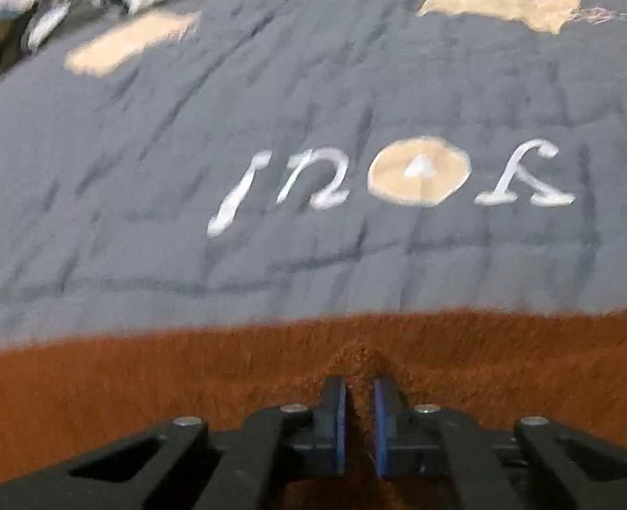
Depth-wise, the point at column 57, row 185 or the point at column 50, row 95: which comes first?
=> the point at column 57, row 185
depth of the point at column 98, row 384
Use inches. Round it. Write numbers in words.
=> seven inches
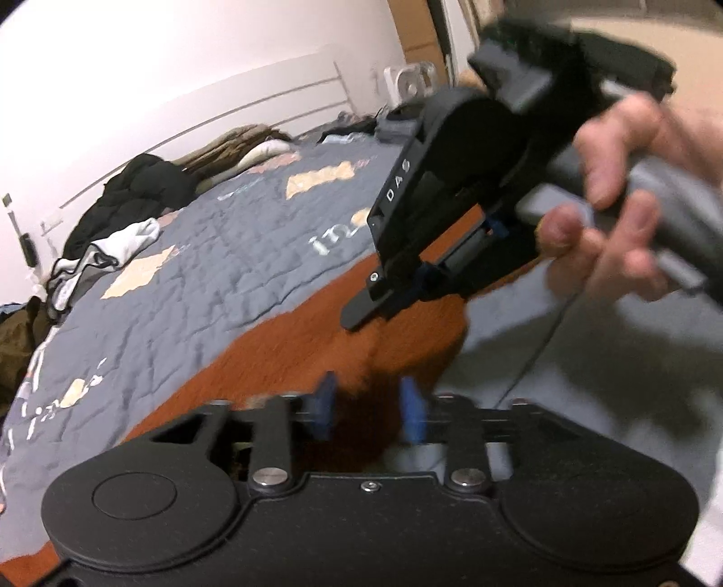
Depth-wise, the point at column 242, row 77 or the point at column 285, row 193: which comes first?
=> the point at column 285, row 193
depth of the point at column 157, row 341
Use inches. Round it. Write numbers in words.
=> fifteen inches
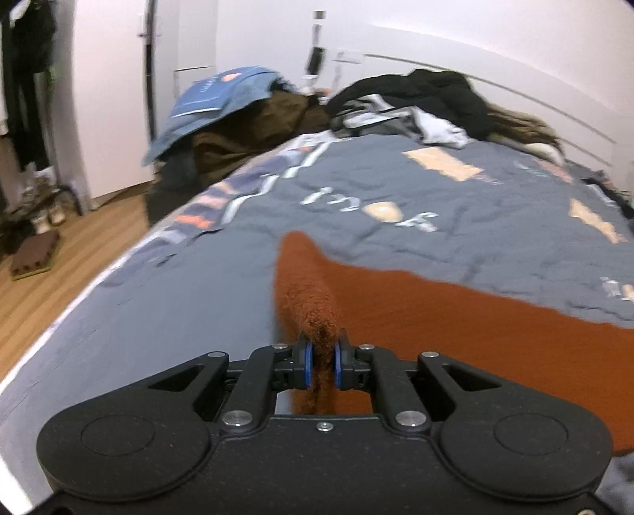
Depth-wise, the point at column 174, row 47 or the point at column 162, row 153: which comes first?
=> the point at column 162, row 153
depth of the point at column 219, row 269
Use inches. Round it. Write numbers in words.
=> twelve inches
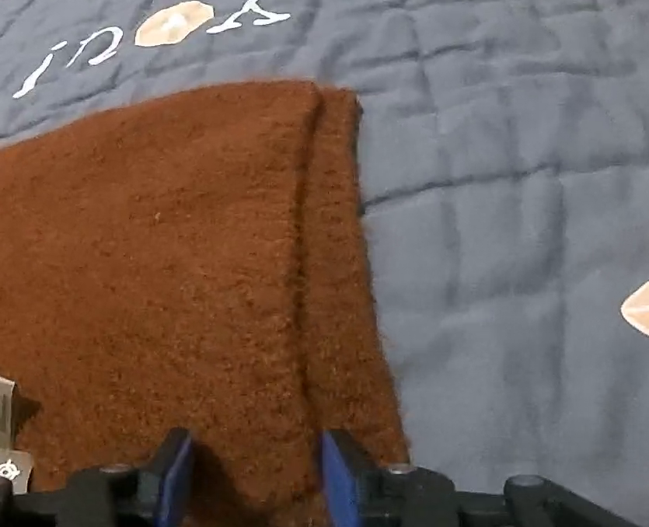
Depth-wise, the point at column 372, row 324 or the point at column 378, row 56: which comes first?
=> the point at column 372, row 324
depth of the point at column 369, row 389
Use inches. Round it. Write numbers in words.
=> six inches
